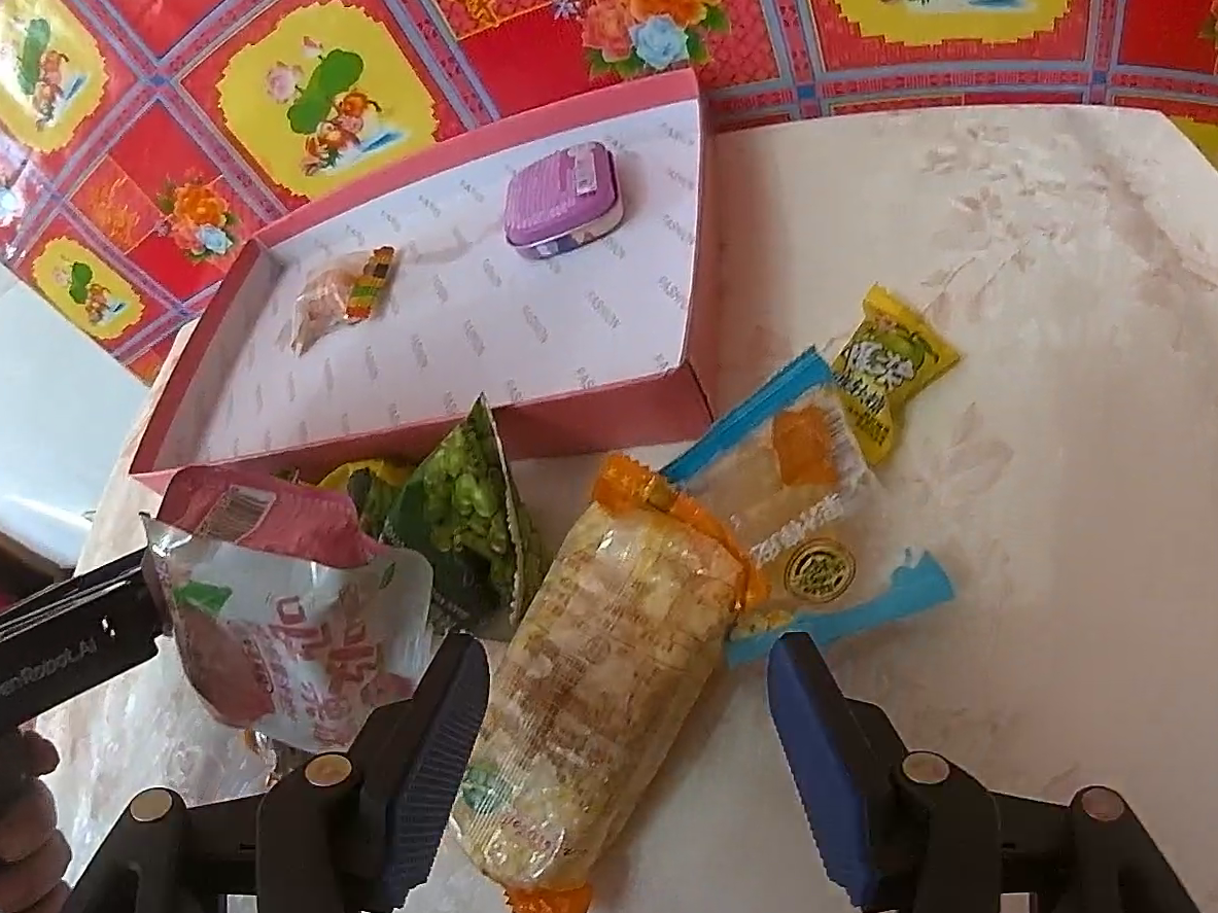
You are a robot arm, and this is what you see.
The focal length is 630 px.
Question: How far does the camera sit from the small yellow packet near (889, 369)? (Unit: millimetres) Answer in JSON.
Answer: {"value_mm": 152}

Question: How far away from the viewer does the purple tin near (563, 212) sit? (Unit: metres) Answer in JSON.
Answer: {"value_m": 0.222}

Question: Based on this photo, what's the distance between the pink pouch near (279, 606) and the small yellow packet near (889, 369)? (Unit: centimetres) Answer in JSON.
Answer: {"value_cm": 15.7}

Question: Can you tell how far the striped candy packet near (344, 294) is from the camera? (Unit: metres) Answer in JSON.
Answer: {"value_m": 0.257}

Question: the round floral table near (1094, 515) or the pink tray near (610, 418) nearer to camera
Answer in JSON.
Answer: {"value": "round floral table"}

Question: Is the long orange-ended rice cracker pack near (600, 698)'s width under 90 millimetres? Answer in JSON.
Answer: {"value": true}

